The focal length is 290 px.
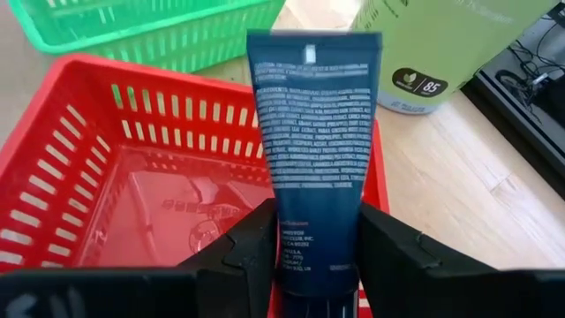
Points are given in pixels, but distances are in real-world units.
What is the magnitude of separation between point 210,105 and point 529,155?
0.893ft

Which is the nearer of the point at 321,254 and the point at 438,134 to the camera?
the point at 321,254

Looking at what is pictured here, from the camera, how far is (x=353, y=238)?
8.7 centimetres

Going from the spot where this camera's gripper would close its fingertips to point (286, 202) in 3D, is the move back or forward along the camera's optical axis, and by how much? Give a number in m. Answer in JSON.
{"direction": "back", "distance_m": 0.027}

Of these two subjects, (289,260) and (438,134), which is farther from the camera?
(438,134)

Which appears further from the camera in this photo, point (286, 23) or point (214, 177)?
point (286, 23)

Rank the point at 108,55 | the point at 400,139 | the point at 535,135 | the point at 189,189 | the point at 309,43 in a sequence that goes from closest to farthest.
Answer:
the point at 309,43 < the point at 108,55 < the point at 189,189 < the point at 400,139 < the point at 535,135

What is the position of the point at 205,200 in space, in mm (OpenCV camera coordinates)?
(-44, 22, 160)

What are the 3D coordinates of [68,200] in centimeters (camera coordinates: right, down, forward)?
(-9.5, 1.7, 12.5)

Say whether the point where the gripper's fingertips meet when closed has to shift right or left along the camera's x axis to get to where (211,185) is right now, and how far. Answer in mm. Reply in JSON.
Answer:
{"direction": "left", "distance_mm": 52}

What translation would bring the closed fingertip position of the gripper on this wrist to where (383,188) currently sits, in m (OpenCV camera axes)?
(0.038, -0.005, 0.031)

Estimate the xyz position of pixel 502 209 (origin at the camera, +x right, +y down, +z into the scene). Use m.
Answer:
(0.166, 0.037, 0.214)

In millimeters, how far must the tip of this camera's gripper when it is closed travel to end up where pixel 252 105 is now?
60

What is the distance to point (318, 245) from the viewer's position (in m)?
0.084

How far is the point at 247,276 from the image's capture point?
0.060 metres

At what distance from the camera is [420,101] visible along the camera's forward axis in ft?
0.721

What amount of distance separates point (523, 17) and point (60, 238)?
26.5 centimetres

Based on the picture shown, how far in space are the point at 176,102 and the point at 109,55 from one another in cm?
3.9

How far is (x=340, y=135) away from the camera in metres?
0.079

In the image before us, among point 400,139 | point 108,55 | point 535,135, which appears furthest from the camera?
point 535,135

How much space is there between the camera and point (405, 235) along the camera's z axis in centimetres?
7.2

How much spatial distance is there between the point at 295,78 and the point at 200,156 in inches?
4.27

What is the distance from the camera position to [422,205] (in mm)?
198

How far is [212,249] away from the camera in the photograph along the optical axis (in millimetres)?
67

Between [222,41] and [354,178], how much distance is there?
0.486 ft

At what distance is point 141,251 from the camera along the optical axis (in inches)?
5.53

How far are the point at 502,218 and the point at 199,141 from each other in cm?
22.2
